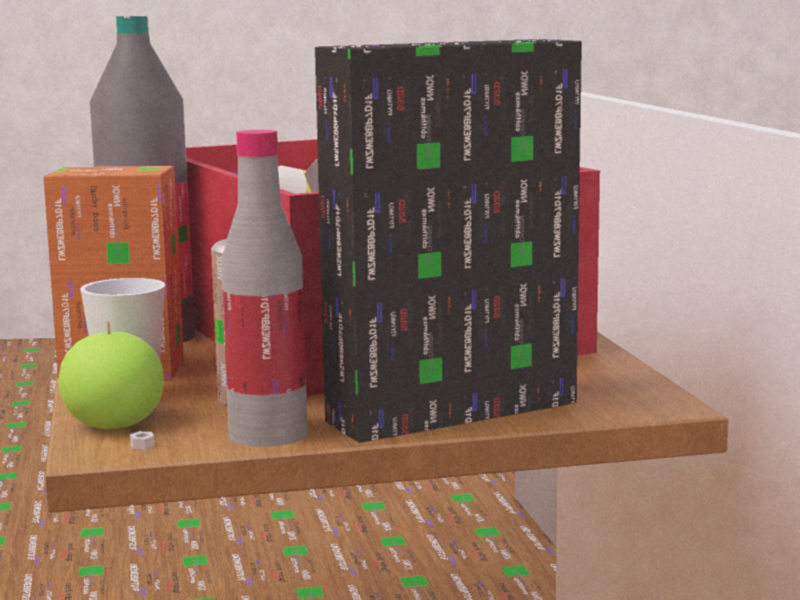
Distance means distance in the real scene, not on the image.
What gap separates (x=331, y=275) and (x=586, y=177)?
1.006 ft

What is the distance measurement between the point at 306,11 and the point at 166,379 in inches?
111.07

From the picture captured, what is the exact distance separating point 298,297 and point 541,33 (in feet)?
9.968

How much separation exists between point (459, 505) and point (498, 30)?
1712 mm

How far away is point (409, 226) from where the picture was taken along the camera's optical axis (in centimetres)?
99.5

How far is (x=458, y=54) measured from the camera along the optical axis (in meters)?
0.987

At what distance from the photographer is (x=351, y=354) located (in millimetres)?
1002

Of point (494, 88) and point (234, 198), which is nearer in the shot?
point (494, 88)

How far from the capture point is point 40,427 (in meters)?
3.190

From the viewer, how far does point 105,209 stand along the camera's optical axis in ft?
3.776

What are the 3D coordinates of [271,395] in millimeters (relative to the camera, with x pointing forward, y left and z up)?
(997, 95, -70)

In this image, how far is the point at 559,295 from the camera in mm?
1071

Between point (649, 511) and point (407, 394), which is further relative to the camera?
point (649, 511)

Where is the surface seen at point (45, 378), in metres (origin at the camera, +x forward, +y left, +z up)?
(3.603, 0.945, -0.209)

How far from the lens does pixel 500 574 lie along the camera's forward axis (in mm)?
2344

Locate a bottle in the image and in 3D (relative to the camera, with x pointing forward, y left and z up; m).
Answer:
(263, 305), at (0.982, 0.099, -0.004)

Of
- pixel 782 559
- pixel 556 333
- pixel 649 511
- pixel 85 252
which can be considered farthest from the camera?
pixel 649 511

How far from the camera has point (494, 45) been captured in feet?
3.282
